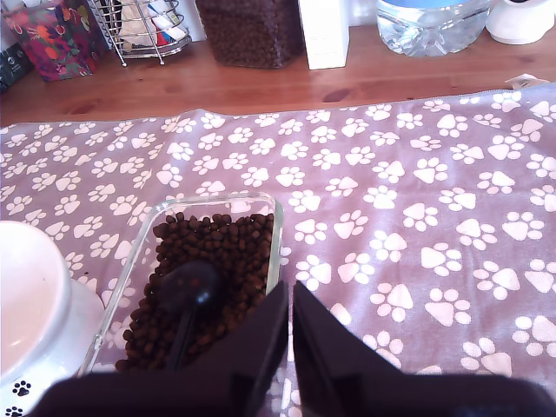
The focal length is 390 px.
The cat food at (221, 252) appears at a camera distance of 0.326 m.
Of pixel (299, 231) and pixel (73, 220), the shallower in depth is pixel (299, 231).
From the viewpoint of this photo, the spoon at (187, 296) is 0.278 m away.
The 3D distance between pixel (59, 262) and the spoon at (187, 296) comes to 0.105 m.
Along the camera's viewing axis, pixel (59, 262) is 0.298 m out.
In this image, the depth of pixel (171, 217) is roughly 0.339 m.
